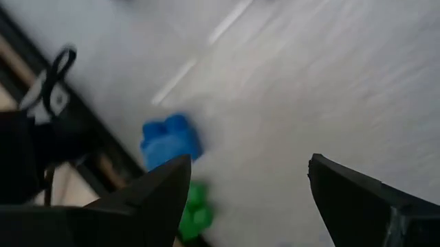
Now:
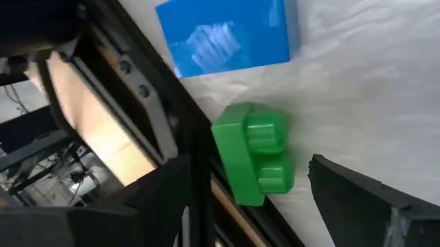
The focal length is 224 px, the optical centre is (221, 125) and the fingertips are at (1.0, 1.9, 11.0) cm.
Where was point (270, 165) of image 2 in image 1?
[197, 212]
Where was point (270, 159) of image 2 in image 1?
[197, 208]
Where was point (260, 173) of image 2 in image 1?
[193, 218]
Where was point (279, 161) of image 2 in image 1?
[202, 209]
